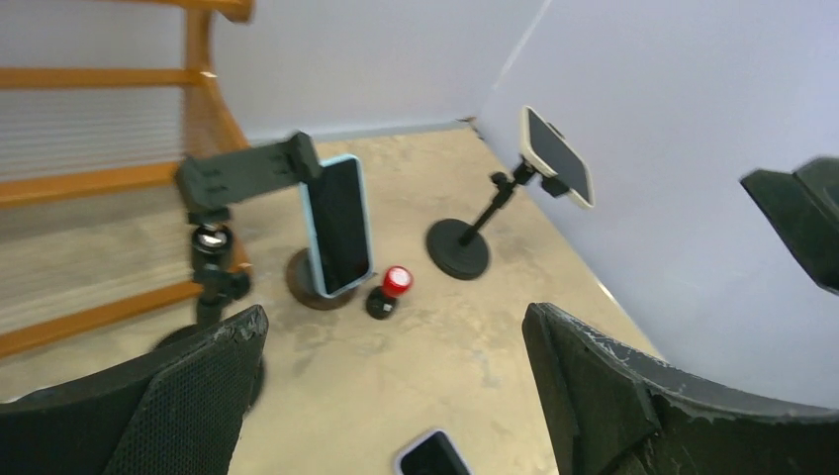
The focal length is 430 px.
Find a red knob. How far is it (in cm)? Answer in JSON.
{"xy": [397, 282], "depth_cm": 49.7}
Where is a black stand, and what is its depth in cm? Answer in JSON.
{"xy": [458, 246], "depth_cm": 66.5}
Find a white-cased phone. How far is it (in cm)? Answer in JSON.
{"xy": [557, 155], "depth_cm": 50.7}
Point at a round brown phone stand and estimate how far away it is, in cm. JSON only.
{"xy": [302, 282], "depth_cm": 51.8}
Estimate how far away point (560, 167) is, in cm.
50.2
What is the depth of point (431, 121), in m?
0.893
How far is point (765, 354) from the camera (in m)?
0.669
